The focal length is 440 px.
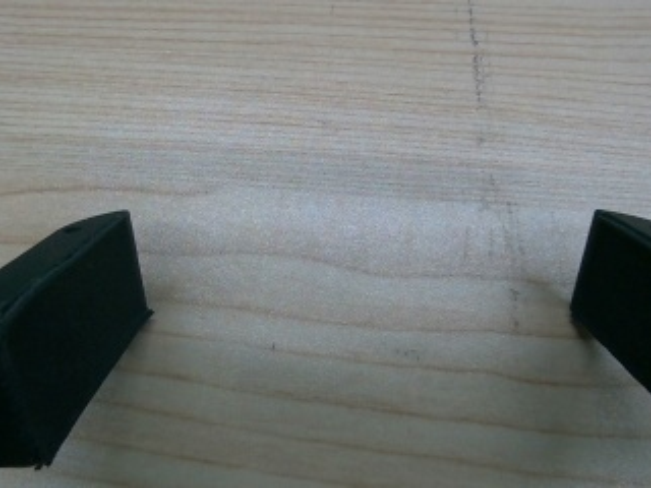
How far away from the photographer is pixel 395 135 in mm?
118

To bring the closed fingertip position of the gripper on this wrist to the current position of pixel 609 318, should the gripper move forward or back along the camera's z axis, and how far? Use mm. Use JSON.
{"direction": "back", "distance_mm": 33}

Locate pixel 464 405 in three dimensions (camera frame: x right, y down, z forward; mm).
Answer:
(30, 35, 95)

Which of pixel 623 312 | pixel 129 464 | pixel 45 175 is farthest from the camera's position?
pixel 45 175

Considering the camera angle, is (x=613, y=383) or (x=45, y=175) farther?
(x=45, y=175)

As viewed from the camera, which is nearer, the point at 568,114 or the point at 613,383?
the point at 613,383

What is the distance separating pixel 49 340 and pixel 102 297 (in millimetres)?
13

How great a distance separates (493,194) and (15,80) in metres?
0.136

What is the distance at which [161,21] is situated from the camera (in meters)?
0.133

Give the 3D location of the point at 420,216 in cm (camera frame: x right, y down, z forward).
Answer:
(2.4, -0.7, 11.0)

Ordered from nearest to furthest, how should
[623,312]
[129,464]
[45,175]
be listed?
[623,312] < [129,464] < [45,175]

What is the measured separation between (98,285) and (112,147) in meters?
0.059

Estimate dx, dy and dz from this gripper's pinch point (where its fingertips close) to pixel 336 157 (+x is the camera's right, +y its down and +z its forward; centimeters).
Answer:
(-0.3, -1.8, 0.8)

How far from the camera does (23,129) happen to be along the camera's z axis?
0.397 ft

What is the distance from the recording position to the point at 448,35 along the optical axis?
0.128 m

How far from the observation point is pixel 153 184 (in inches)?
4.51

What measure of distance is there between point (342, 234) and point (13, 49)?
11.3 centimetres

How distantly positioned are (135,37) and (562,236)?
131 millimetres

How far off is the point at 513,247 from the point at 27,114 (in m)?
0.134

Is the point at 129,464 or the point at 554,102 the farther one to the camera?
the point at 554,102

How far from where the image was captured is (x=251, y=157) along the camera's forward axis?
4.59 inches

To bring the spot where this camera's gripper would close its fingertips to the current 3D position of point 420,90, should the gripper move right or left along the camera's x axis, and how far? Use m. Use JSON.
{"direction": "right", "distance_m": 0.020}

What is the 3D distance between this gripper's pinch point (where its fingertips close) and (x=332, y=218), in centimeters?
0.5

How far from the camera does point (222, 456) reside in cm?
9.3

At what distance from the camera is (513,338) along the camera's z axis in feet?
0.326

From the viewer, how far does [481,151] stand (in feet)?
0.379

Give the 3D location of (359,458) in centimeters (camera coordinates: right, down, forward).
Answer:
(0.7, 4.5, 9.2)
